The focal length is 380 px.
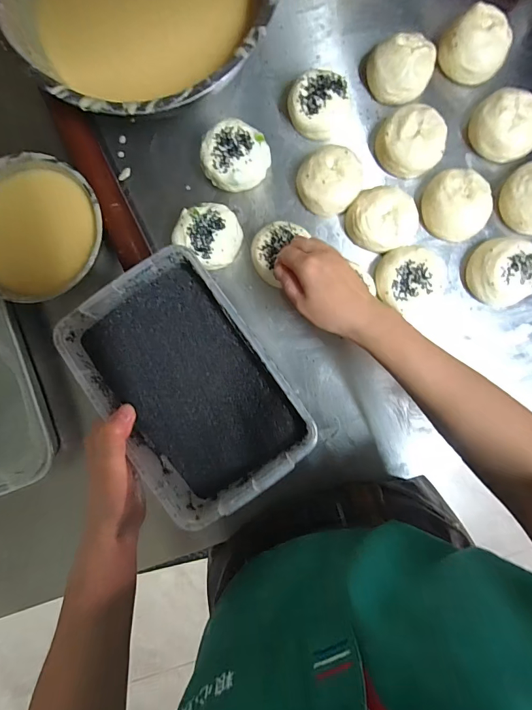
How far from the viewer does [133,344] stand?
1.113ft

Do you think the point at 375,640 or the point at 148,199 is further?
the point at 148,199

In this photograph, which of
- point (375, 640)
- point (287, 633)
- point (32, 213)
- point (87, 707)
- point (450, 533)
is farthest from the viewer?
point (32, 213)

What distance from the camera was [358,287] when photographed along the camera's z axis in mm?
372

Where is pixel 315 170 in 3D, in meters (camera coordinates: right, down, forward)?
(0.059, -0.221, 0.458)

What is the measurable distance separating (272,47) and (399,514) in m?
0.594

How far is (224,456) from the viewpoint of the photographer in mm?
357

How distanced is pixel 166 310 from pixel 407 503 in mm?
334

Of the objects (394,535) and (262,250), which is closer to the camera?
(394,535)

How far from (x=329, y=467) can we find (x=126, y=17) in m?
0.609

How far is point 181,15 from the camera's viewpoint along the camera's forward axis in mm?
468

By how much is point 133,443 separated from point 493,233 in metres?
0.493

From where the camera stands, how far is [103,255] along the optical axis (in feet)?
1.647

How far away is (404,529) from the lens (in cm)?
31.4

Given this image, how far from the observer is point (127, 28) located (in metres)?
0.467

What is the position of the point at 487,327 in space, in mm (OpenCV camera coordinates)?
(289, -36, 498)

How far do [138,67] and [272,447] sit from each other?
0.477 m

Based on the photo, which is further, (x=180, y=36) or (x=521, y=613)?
(x=180, y=36)

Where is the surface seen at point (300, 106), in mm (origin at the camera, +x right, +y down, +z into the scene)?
(41, -299, 461)

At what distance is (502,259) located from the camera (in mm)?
447

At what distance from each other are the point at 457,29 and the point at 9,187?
1.851 feet

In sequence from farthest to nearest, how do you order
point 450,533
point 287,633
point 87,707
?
point 450,533 > point 87,707 > point 287,633

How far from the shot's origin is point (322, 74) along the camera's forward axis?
460mm
